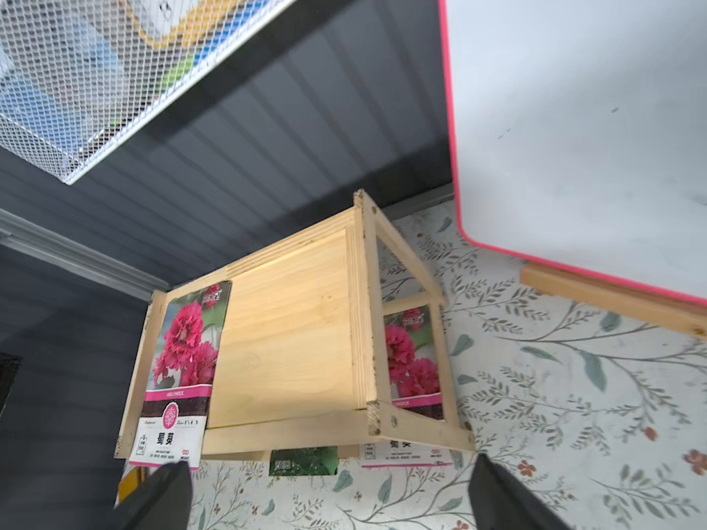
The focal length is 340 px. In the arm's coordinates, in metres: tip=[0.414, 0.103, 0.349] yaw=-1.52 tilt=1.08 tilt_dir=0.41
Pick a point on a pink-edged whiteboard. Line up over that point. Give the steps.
Pink-edged whiteboard: pixel (644, 110)
Where the gripper would land: (521, 490)
Error right in the image ≈ 0.155 m
Error up in the image ≈ 0.214 m
Image right, in the arm's axes = (cos(yaw), sin(yaw)) = (cos(-1.52), sin(-1.52)) = (0.051, -0.999)
Image up, in the arm's axes = (-sin(yaw), cos(yaw)) = (0.999, 0.051)
Move = error right × image right + error up × image up = 0.155 × (0.051, -0.999) + 0.214 × (0.999, 0.051) = (0.222, -0.144) m
Target = tip + move = (0.414, 0.103) + (0.222, -0.144) = (0.636, -0.041) m
Distance to move = √(0.222² + (-0.144)²) = 0.265 m
Already lined up (within 0.02 m)? 0.265 ≥ 0.02, so no
